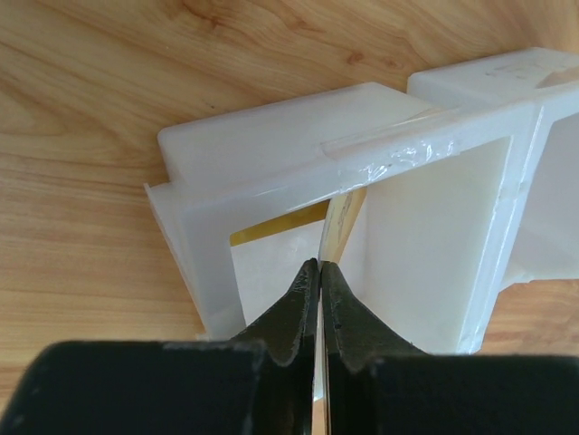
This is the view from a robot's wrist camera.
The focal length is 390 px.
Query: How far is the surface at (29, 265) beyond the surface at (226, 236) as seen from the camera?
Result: 63 millimeters.
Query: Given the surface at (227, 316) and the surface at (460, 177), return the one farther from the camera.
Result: The surface at (460, 177).
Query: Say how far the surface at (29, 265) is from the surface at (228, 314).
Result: 96 millimeters.
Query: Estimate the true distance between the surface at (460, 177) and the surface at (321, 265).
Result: 68 millimeters.
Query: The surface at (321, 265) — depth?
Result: 135 millimeters.
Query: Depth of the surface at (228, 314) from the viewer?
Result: 106 millimeters.
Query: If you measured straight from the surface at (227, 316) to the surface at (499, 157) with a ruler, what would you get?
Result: 106 millimeters.
